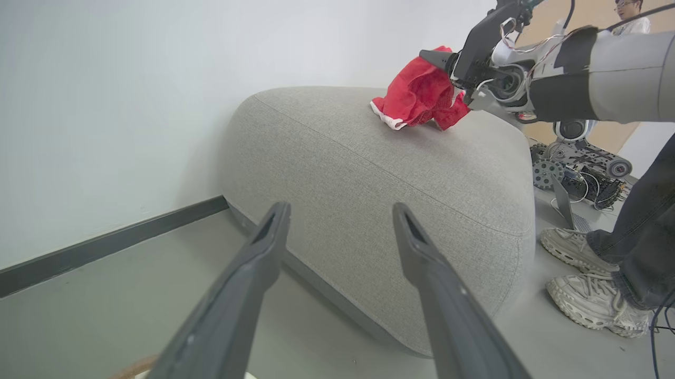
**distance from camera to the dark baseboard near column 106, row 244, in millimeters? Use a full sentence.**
The camera is separated from the dark baseboard near column 106, row 244 by 458 mm.

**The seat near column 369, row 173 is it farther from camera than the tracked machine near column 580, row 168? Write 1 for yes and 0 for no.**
0

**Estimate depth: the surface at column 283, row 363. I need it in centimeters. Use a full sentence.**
The surface at column 283, row 363 has a depth from the camera of 42.4 cm.

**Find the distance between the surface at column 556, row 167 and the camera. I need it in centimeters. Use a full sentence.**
The camera sees the surface at column 556, row 167 at a depth of 124.9 cm.

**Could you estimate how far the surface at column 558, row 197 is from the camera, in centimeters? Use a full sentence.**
From the lens, the surface at column 558, row 197 is about 110.6 cm away.

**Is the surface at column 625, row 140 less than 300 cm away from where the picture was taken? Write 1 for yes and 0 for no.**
1

